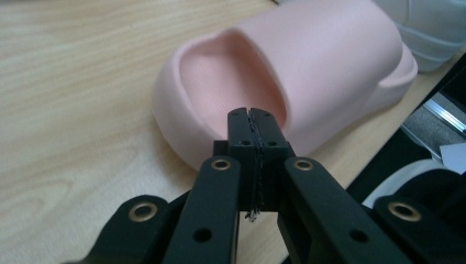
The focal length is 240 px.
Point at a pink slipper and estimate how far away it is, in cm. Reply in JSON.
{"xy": [312, 63], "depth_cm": 13.5}
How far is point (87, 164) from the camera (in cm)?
13.0
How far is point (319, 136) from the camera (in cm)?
15.6
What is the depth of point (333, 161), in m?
0.176
